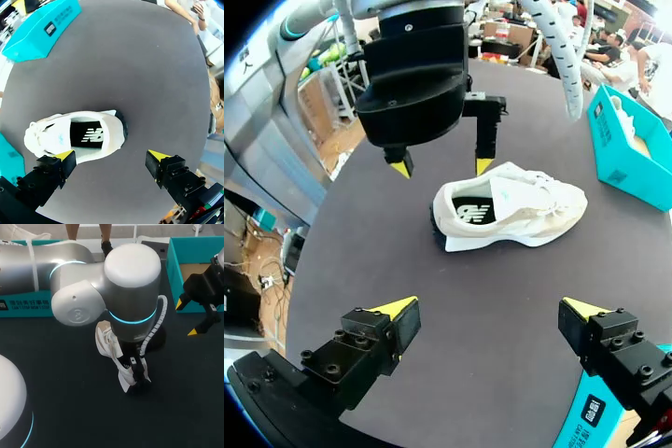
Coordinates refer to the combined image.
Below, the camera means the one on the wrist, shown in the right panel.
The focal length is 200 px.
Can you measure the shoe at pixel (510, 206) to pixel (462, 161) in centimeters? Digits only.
19.1

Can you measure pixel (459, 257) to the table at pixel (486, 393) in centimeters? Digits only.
25.4

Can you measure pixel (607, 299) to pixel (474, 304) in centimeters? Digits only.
26.8

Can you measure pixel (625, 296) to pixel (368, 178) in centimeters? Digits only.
63.3

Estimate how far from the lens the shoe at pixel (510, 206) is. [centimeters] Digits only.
27.7

